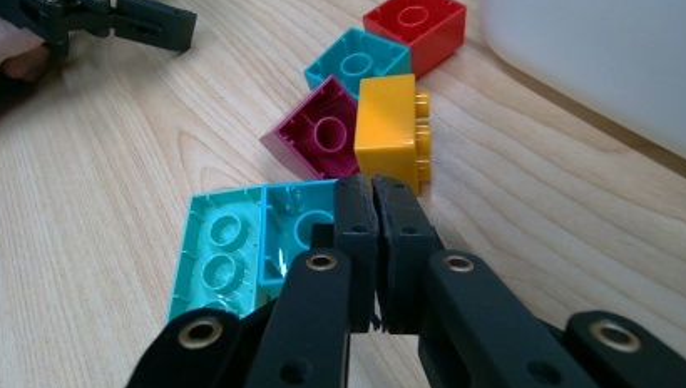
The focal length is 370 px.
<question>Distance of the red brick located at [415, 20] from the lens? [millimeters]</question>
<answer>Roughly 159 millimeters.</answer>
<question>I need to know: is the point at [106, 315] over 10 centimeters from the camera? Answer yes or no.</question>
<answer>Yes.</answer>
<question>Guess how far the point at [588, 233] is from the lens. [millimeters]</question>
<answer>Roughly 116 millimeters.</answer>
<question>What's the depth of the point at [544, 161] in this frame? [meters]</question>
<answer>Roughly 0.132 meters.</answer>
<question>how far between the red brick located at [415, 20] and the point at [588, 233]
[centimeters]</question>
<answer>Roughly 10.9 centimeters.</answer>
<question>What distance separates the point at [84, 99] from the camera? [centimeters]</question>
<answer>Roughly 21.9 centimeters.</answer>
